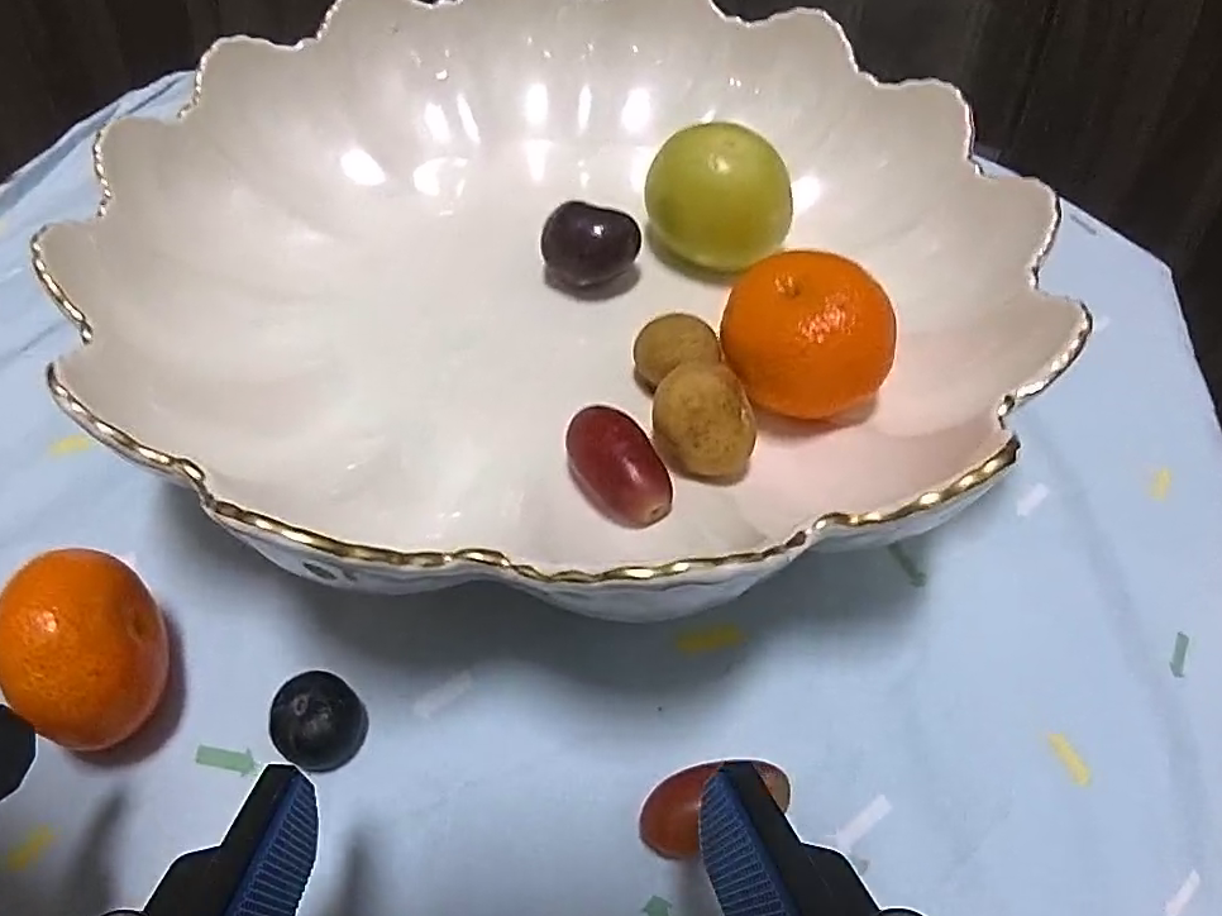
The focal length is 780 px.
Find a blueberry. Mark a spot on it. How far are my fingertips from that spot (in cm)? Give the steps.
Where the fingertips would meet: at (510, 787), depth ≈ 12.9 cm
Blueberry: at (314, 715), depth ≈ 16.0 cm
Ahead = object depth - fingertip depth = 16.0 - 12.9 = 3.1 cm
Right of the fingertips ≈ -4.1 cm
Down from the fingertips ≈ -0.6 cm
Distance = √(ahead² + right² + down²) = √(3.1² + (-4.1)² + (-0.6)²) = 5.2 cm
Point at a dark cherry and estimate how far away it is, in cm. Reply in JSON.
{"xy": [588, 241], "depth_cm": 21.4}
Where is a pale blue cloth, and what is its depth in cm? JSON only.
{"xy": [1031, 715], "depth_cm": 15.7}
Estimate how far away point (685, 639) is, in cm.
17.6
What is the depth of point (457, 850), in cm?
15.4
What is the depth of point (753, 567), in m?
0.11
